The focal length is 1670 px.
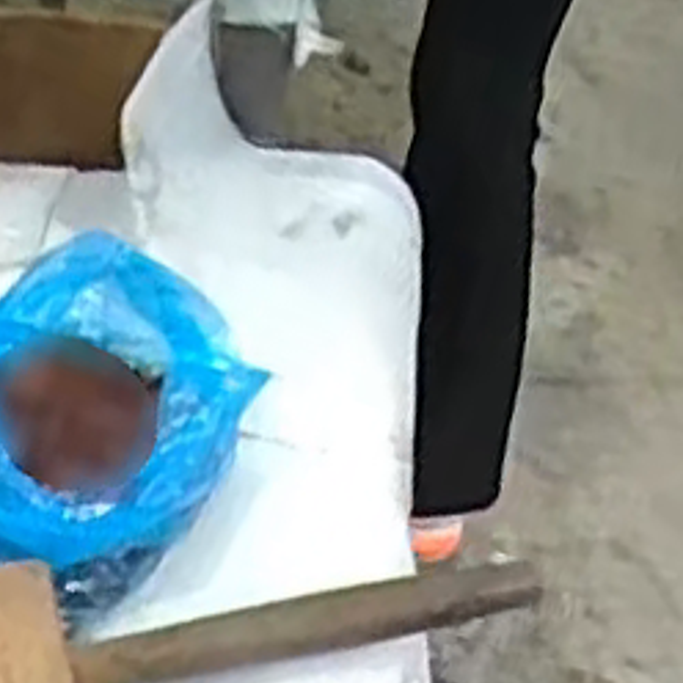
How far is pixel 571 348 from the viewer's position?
1875 millimetres

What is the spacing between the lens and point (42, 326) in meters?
0.828

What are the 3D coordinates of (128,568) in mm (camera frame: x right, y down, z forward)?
(-103, 110, 796)

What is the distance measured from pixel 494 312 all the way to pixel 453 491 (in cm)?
18.6

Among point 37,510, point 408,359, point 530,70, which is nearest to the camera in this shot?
point 37,510

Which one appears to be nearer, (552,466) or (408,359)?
(408,359)

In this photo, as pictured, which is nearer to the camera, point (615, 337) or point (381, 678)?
point (381, 678)

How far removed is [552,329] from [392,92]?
0.466 metres

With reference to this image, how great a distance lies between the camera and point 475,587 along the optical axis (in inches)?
32.64

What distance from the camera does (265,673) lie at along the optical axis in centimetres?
78.3

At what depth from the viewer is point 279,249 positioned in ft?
3.212

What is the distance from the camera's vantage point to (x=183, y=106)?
3.162 feet

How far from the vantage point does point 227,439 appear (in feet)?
2.734

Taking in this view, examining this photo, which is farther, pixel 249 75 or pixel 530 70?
pixel 530 70

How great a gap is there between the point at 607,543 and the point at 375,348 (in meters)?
0.852

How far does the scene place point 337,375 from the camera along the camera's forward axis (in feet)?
3.040

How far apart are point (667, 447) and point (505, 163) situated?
463 mm

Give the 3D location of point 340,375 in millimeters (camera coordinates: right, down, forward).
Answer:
(-1, 19, 927)

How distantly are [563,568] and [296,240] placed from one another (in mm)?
823

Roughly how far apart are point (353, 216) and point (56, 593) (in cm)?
35.7

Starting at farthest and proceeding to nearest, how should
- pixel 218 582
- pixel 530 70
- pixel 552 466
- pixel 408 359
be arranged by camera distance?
pixel 552 466, pixel 530 70, pixel 408 359, pixel 218 582

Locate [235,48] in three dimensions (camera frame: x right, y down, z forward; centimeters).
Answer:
(-6.3, -17.2, 100.3)

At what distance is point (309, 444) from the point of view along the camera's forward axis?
0.887 m
